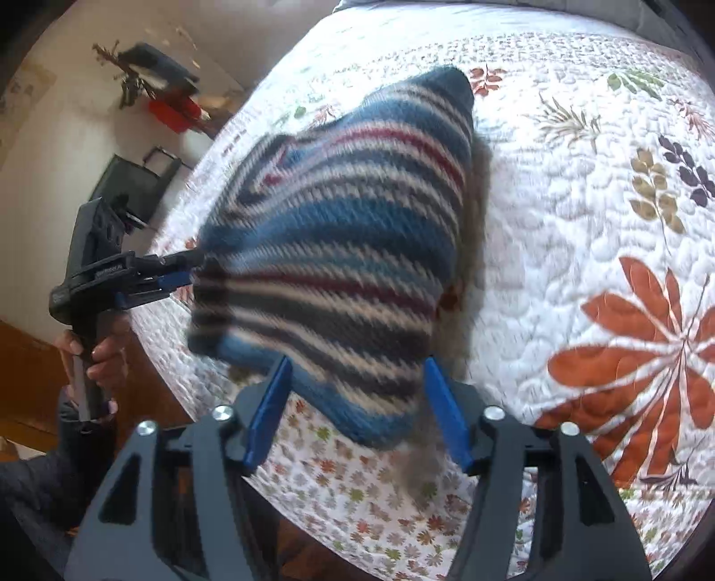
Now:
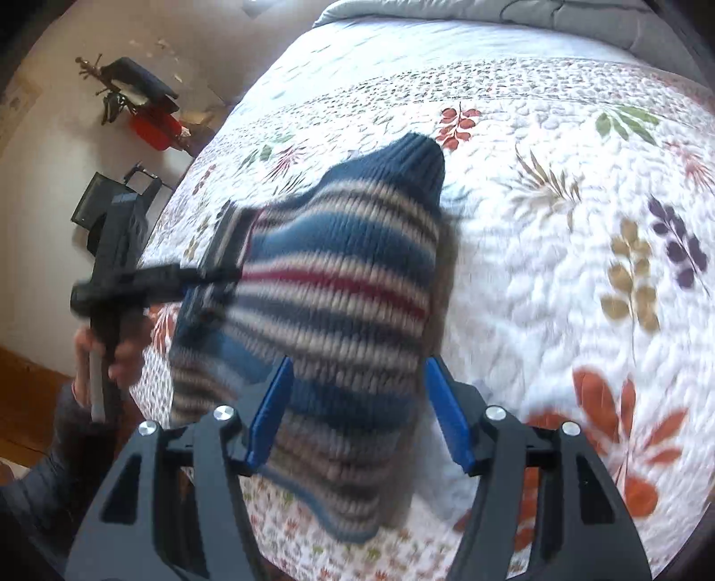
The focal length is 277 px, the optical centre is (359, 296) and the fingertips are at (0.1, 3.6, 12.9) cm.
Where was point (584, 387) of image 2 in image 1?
[632, 273]
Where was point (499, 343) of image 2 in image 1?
[549, 232]
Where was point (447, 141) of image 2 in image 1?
[478, 90]
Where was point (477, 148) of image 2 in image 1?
[505, 95]
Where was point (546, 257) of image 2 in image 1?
[578, 168]
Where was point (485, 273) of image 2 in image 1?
[527, 178]
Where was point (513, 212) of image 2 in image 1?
[543, 137]
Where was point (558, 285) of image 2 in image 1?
[592, 190]
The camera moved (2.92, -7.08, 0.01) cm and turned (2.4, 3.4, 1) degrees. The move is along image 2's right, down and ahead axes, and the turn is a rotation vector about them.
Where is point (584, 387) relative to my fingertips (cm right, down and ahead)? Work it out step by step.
In image 1: (632, 273)
Lens distortion: too large to triangulate
Depth by eye ≈ 12.1 cm
Right of the camera ≈ 13.9 cm
Down from the camera ≈ 5.6 cm
From the fingertips = (right, down, depth) − fingertips = (13.9, 5.6, 12.1) − (0.1, 3.6, 12.9) = (13.8, 2.0, -0.8) cm
Between the fingers? no
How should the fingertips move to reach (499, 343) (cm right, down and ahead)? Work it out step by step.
In image 1: (549, 232)
Lens distortion: too large to triangulate
Depth by eye ≈ 16.5 cm
Right of the camera ≈ 9.3 cm
Down from the camera ≈ 3.1 cm
From the fingertips = (right, down, depth) − fingertips = (9.3, 3.1, 16.5) − (0.1, 3.6, 12.9) = (9.2, -0.5, 3.6) cm
Between the fingers? no
